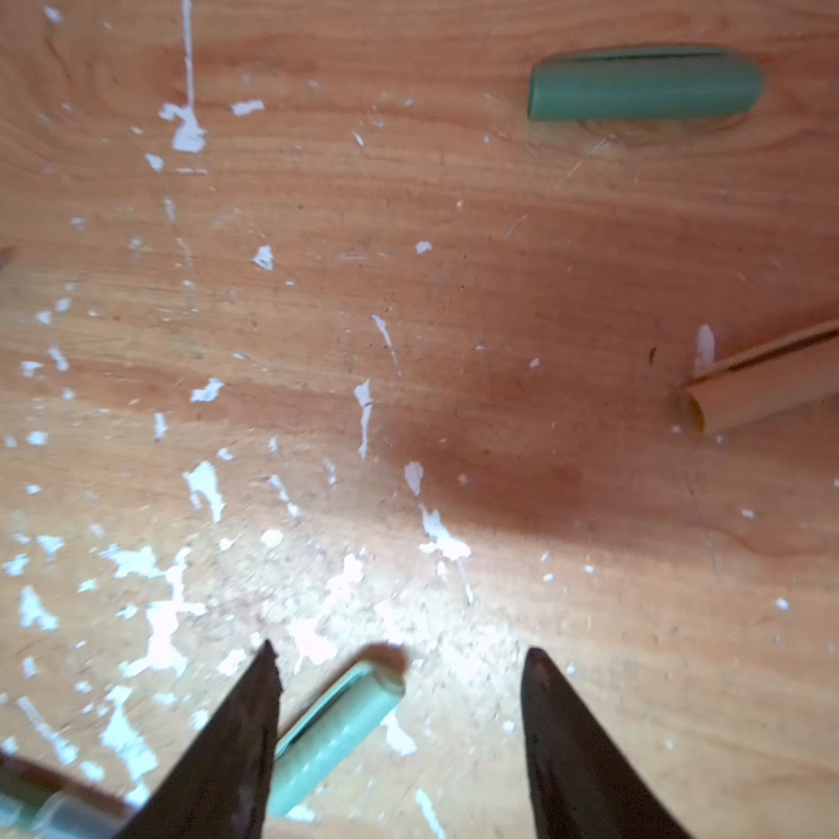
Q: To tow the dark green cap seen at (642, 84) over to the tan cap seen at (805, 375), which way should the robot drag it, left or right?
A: right
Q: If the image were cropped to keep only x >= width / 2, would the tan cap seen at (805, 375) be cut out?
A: no
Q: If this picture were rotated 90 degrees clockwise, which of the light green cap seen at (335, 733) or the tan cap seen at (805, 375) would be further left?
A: the light green cap
